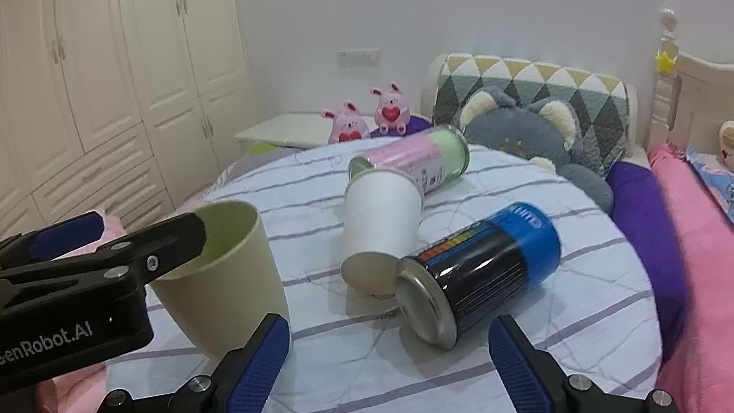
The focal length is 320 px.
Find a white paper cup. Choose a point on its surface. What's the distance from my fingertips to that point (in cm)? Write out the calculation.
Where the fingertips would meet: pixel (391, 324), depth ≈ 12.9 cm
White paper cup: pixel (383, 201), depth ≈ 24.4 cm
Forward = object depth - fingertip depth = 24.4 - 12.9 = 11.5 cm
Right of the fingertips ≈ -0.5 cm
Down from the fingertips ≈ -6.3 cm
Distance = √(forward² + right² + down²) = √(11.5² + (-0.5)² + (-6.3)²) = 13.1 cm
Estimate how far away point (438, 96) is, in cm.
101.1
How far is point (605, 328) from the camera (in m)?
0.185
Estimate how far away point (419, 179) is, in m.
0.320
